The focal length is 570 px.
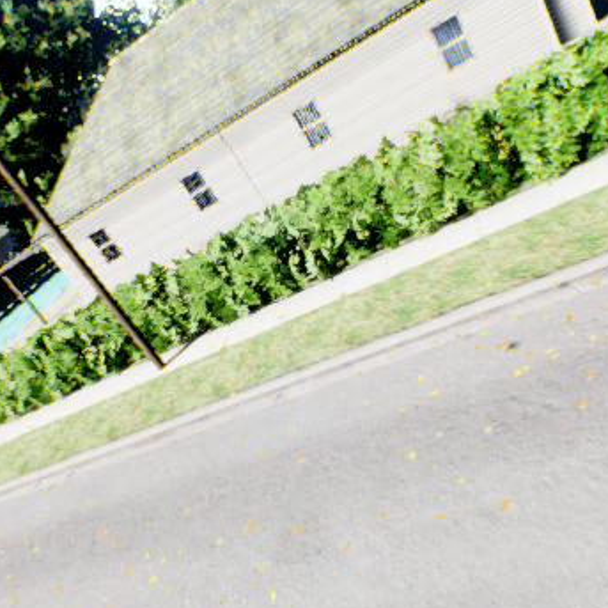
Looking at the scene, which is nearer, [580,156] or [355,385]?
[355,385]

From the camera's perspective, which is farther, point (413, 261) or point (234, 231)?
point (234, 231)

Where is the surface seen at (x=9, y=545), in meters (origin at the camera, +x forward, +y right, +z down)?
(9.71, -5.13, 4.17)

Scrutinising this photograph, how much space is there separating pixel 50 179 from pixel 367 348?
1787 inches

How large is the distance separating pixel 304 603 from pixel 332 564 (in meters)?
0.45

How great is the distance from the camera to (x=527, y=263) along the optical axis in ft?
27.0

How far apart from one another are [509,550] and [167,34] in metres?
23.4

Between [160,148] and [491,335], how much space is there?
54.9ft

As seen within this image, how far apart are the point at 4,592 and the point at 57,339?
6.57 meters

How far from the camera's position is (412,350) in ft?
26.8

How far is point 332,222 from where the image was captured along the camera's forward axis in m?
11.0

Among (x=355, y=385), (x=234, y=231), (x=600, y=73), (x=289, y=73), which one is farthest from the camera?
(x=289, y=73)

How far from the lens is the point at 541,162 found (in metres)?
9.91

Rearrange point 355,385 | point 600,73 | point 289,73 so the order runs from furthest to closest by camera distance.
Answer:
point 289,73
point 600,73
point 355,385

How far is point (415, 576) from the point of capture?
5126mm

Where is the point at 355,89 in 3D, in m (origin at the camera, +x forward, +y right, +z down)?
(18.60, 1.65, -7.08)

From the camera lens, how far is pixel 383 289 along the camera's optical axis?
9953 mm

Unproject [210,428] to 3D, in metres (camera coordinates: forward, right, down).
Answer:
(9.40, -1.58, 2.04)

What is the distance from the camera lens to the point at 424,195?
1045 centimetres

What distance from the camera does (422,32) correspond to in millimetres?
17476

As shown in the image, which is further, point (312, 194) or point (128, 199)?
point (128, 199)

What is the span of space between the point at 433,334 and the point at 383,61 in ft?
42.0

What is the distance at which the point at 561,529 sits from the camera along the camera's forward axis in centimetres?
480
